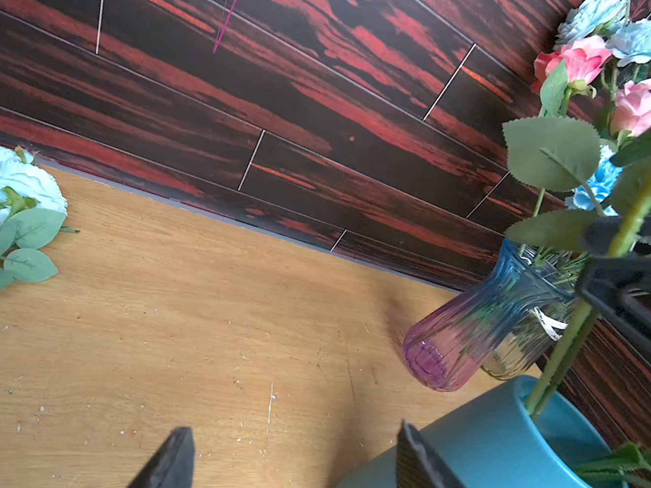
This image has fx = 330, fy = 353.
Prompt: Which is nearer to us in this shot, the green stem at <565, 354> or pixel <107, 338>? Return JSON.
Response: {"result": "green stem at <565, 354>"}

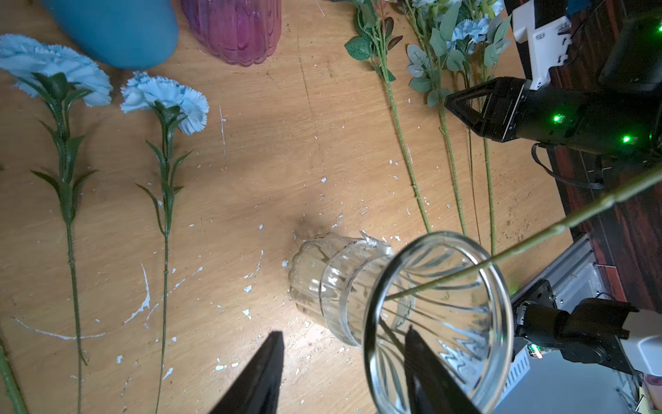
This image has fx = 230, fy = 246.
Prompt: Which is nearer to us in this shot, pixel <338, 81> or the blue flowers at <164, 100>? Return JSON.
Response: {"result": "blue flowers at <164, 100>"}

